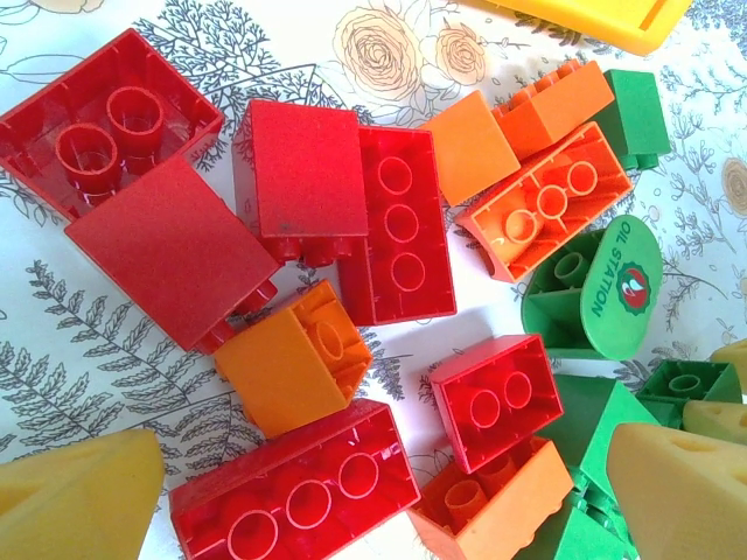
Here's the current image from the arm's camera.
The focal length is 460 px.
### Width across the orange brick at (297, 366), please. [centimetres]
4.1 centimetres

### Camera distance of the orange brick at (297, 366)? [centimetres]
12.2 centimetres

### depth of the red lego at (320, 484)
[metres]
0.126 metres

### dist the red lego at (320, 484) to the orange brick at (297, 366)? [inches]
1.4 inches

